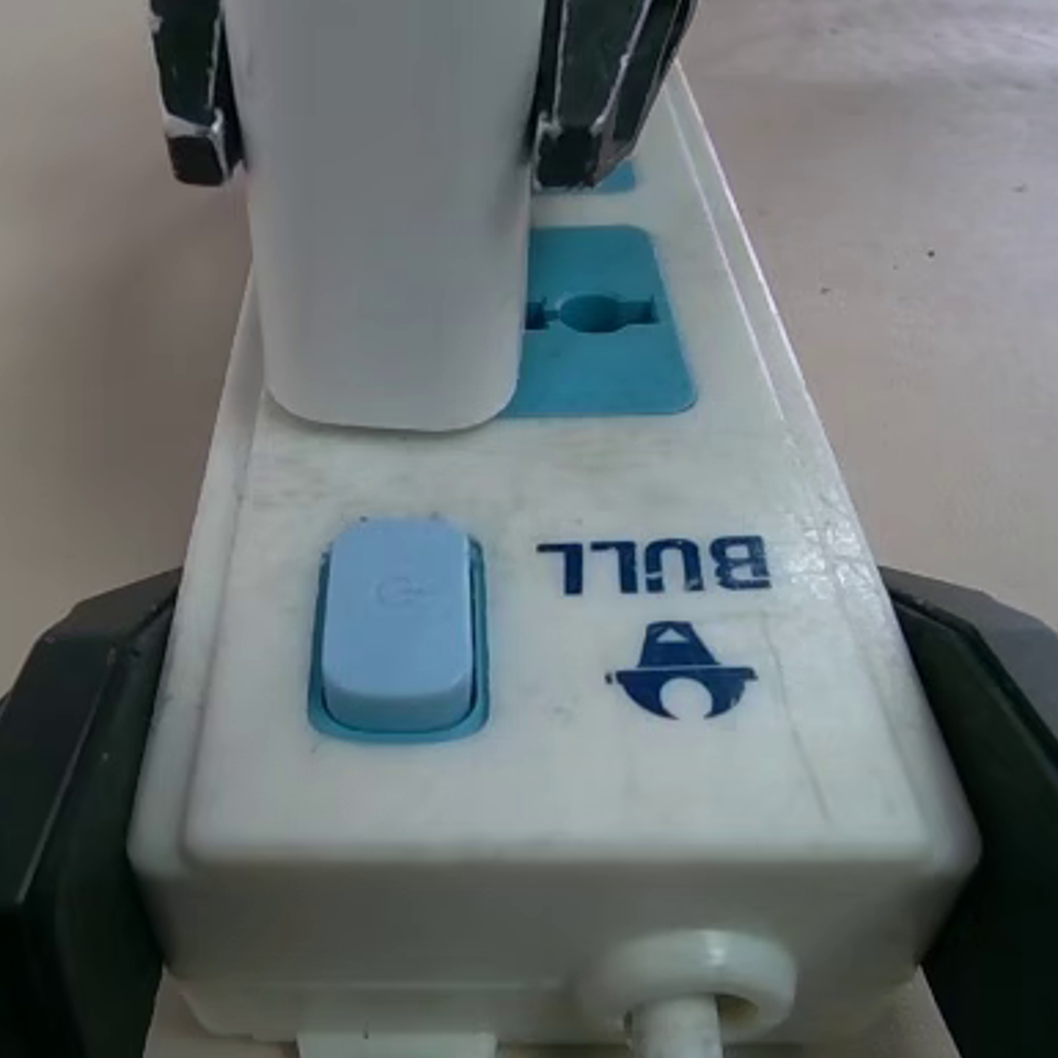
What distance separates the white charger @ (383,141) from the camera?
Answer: Around 79 millimeters.
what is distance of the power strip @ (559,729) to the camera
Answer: Depth: 79 millimeters.
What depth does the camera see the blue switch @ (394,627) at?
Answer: About 82 millimeters.
